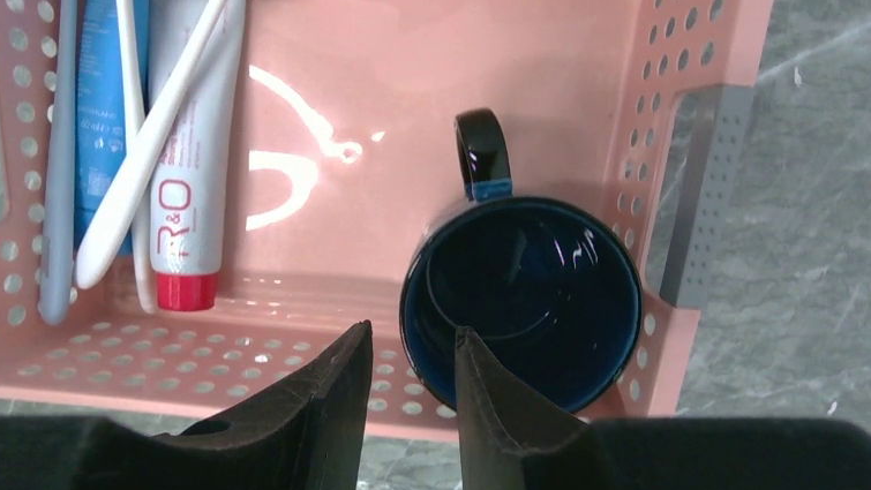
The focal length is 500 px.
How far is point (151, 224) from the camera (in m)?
0.236
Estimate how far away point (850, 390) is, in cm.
28.4
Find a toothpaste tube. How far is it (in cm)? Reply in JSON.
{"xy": [192, 168], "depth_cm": 23.1}
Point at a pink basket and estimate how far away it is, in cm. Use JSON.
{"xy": [365, 68], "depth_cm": 24.3}
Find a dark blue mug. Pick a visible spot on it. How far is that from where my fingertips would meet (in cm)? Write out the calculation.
Where the fingertips would meet: pixel (410, 333), depth ≈ 14.9 cm
Dark blue mug: pixel (520, 273), depth ≈ 26.2 cm
Ahead = object depth - fingertip depth = 26.2 - 14.9 = 11.3 cm
Right of the fingertips ≈ 5.3 cm
Down from the fingertips ≈ -1.7 cm
Straight-line distance = √(ahead² + right² + down²) = √(11.3² + 5.3² + (-1.7)²) = 12.6 cm
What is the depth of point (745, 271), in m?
0.267
